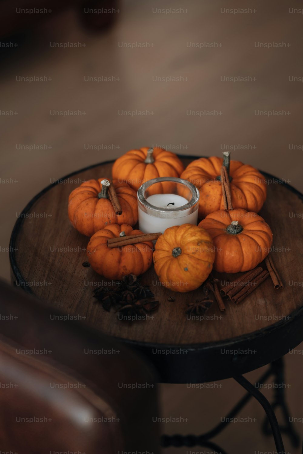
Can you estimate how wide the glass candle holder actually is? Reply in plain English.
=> The real-world width of the glass candle holder is close to 75 mm.
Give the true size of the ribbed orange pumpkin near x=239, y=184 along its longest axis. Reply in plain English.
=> The longest visible dimension of the ribbed orange pumpkin near x=239, y=184 is 107 mm.
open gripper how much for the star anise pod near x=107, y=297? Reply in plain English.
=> The span of the star anise pod near x=107, y=297 from edge to edge is 31 mm.
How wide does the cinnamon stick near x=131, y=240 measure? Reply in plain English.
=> The physical width of the cinnamon stick near x=131, y=240 comes out to 10 mm.
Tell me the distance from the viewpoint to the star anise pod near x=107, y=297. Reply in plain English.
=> The camera is separated from the star anise pod near x=107, y=297 by 795 mm.
